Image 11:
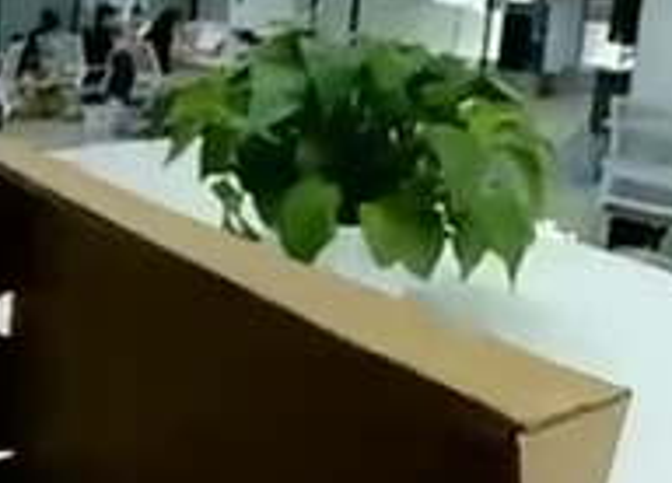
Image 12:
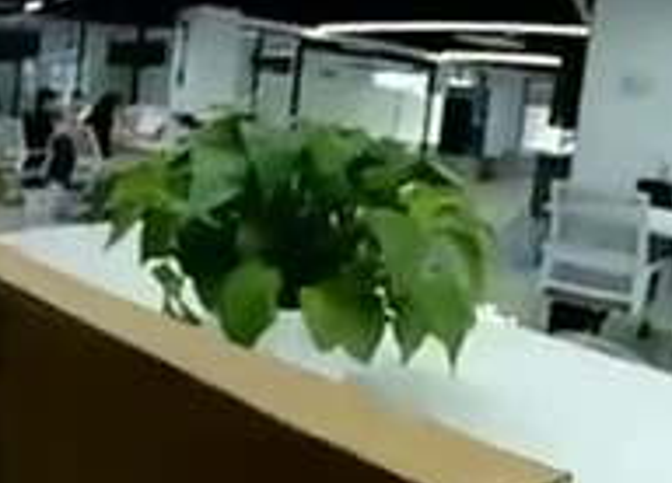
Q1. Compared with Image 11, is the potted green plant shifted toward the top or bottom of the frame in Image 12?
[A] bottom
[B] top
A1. A

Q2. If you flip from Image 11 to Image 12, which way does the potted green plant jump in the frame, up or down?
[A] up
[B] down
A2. B

